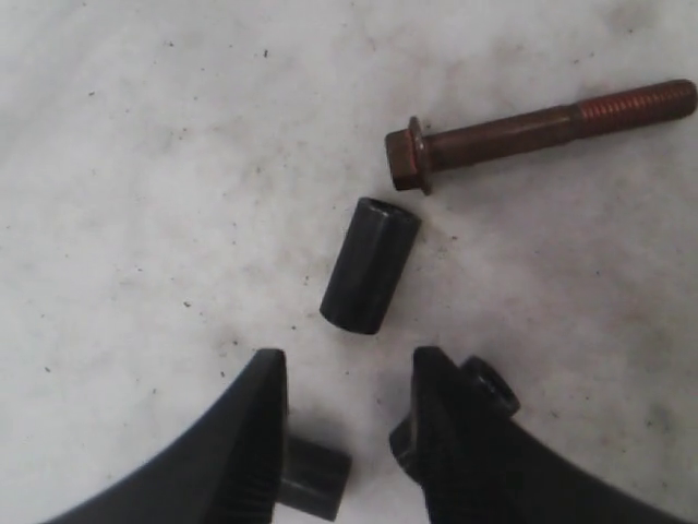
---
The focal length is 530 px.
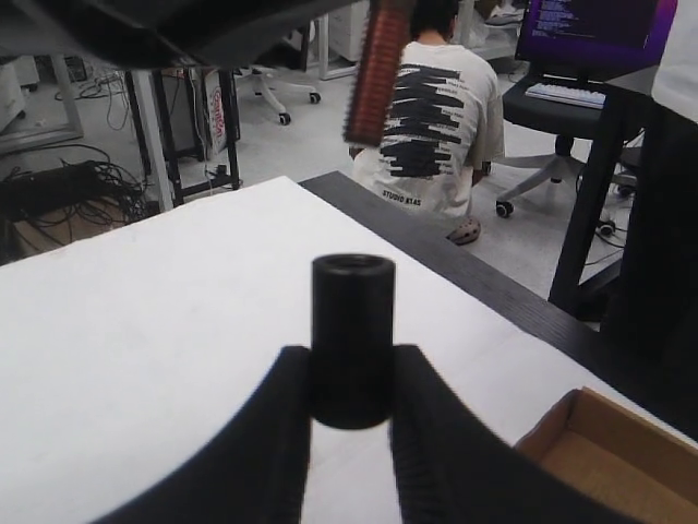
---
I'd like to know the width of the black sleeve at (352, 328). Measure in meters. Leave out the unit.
0.017
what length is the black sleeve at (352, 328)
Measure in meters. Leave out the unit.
0.036
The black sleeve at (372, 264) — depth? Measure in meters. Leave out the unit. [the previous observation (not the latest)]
0.136
